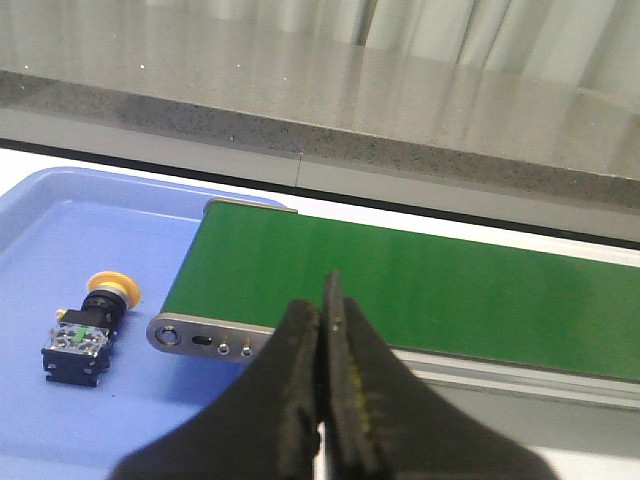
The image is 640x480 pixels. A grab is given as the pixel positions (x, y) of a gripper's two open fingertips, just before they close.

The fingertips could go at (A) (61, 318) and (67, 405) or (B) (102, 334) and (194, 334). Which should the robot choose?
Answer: A

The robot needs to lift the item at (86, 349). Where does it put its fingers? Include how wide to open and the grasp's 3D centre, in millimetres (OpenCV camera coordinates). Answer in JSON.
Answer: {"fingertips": [[47, 328], [134, 341]], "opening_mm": 61, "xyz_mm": [-161, 82, 347]}

